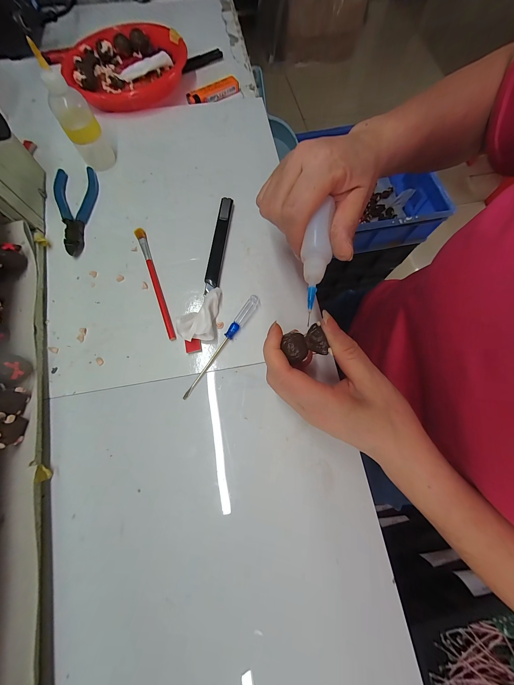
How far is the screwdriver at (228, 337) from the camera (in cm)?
24.7
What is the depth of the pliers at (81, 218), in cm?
29.1
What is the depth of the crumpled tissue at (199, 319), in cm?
25.2
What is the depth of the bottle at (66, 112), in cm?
27.8
